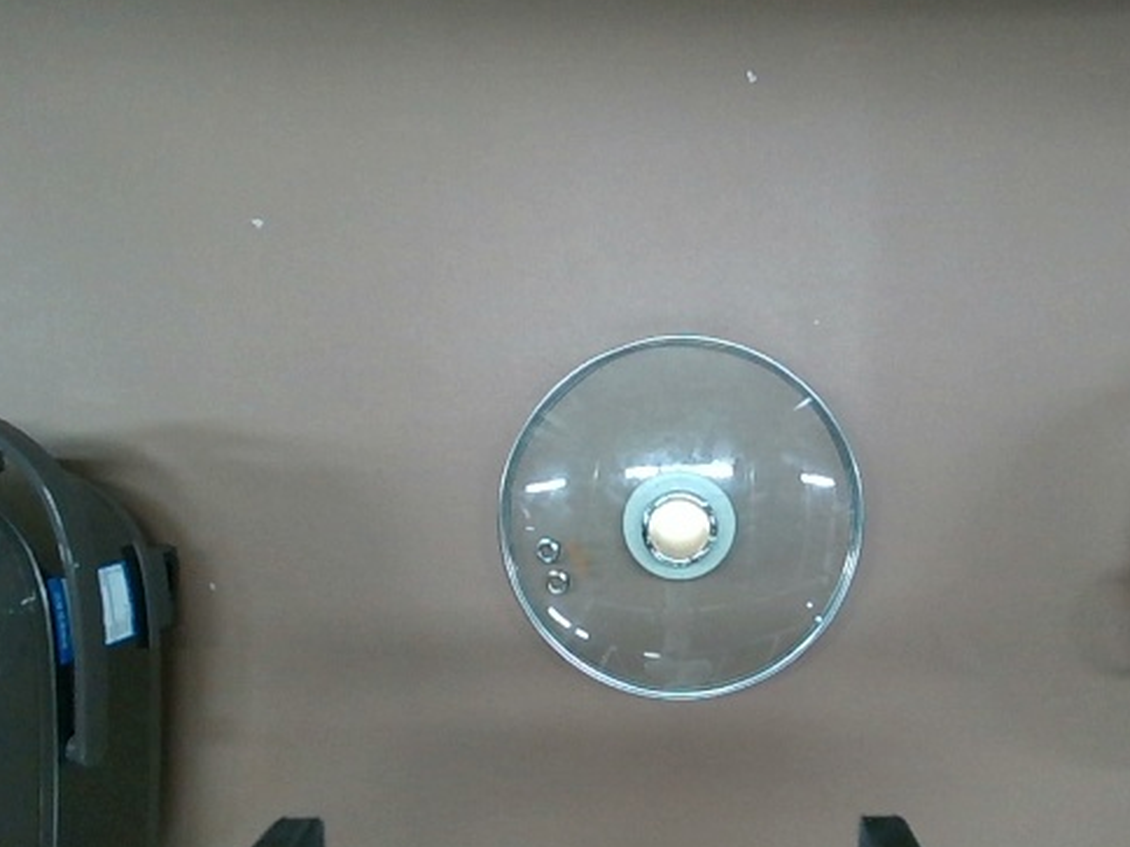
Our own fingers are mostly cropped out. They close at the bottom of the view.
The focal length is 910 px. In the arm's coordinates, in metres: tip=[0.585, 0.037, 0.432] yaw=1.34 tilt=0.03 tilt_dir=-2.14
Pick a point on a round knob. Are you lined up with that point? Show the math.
Round knob: at (678, 526)
Spot straight below the gripper: (655, 540)
Error right in the picture ≈ 0.015 m
Error up in the picture ≈ 0.010 m
Picture right, in the arm's axes = (cos(yaw), sin(yaw)) = (cos(1.34), sin(1.34)) = (0.229, 0.973)
Picture up, in the arm's axes = (-sin(yaw), cos(yaw)) = (-0.973, 0.229)
Move = error right · picture right + error up · picture up = 0.015 · (0.229, 0.973) + 0.010 · (-0.973, 0.229) = (-0.006, 0.017) m
Goal = tip + move = (0.585, 0.037) + (-0.006, 0.017) = (0.579, 0.054) m
Length of the move = √((-0.006)² + 0.017²) = 0.018 m
Lined up (within 0.02 m)? 0.018 < 0.02, so yes
